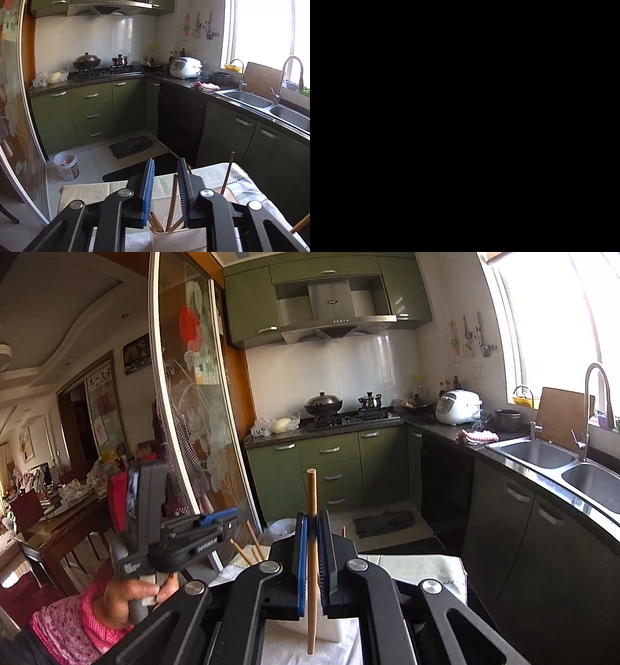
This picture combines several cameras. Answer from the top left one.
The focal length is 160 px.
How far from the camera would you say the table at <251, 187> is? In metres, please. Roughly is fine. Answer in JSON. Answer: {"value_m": 0.40}
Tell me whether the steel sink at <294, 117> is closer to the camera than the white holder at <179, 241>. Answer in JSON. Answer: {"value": false}
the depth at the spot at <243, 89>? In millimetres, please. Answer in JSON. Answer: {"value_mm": 1217}
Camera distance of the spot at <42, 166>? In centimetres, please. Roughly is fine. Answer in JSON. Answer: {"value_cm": 117}
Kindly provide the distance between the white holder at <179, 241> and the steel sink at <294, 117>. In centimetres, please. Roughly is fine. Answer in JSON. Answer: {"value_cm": 116}
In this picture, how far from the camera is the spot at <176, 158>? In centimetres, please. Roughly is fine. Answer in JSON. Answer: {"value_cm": 160}
